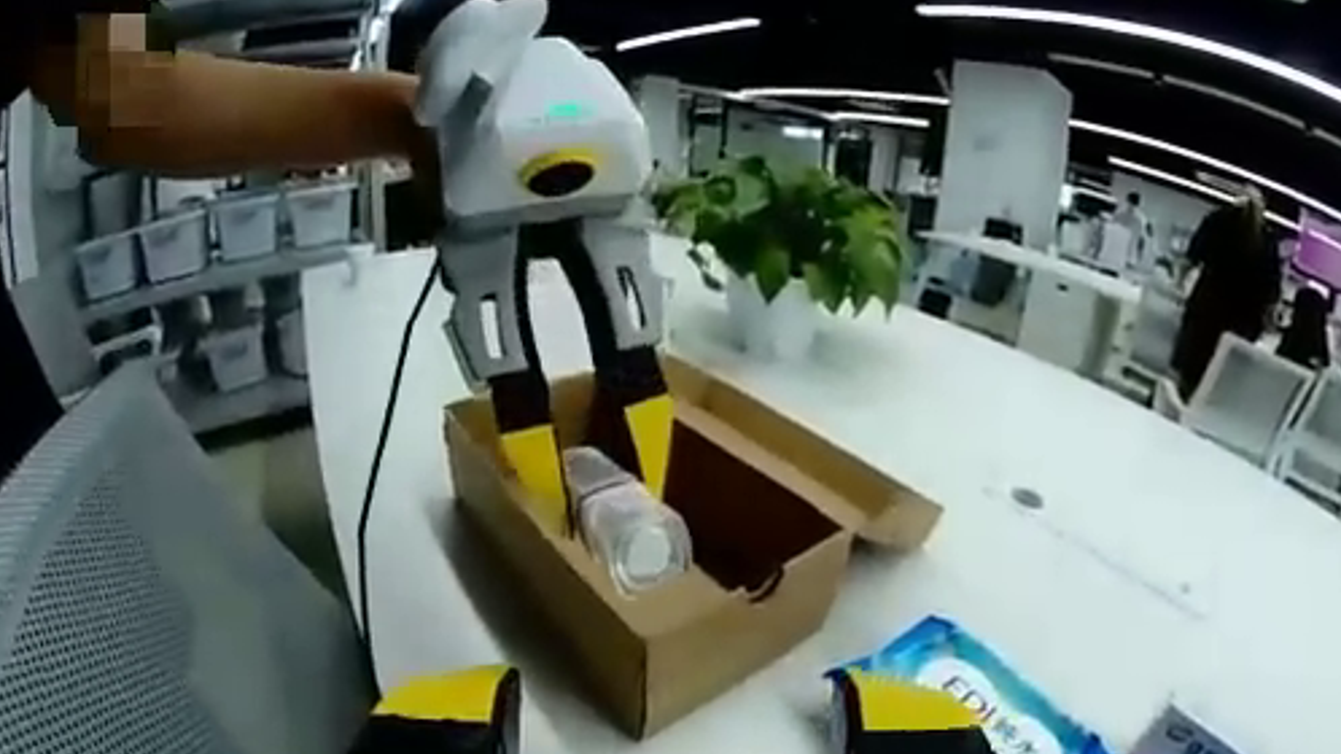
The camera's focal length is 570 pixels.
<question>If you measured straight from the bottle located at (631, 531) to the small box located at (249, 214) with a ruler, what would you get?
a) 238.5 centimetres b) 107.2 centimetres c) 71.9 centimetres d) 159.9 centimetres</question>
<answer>a</answer>
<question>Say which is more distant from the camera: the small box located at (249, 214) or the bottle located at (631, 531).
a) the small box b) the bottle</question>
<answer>a</answer>
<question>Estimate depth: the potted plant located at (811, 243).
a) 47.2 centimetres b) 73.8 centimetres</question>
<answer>b</answer>
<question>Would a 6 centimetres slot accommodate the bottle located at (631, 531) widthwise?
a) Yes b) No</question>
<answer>a</answer>
